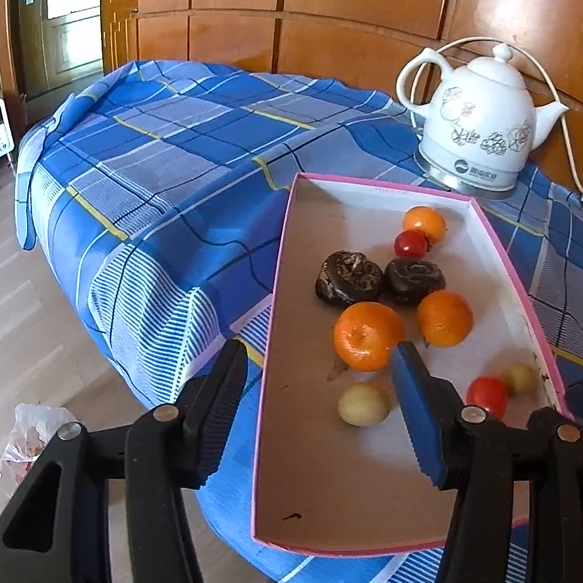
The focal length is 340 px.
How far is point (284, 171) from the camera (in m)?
0.360
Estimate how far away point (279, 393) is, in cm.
18.3
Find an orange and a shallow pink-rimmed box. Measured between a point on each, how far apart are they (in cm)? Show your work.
Orange: at (368, 330), depth ≈ 18.4 cm
Shallow pink-rimmed box: at (334, 487), depth ≈ 14.7 cm
Difference across the image ≈ 8.1 cm
Depth difference = 18.4 - 14.7 = 3.7 cm
Total distance = √(difference across the image² + depth difference²) = √(8.1² + 3.7²) = 8.9 cm
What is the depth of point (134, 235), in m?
0.260
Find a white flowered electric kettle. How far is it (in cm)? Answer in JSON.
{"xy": [484, 123], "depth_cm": 34.0}
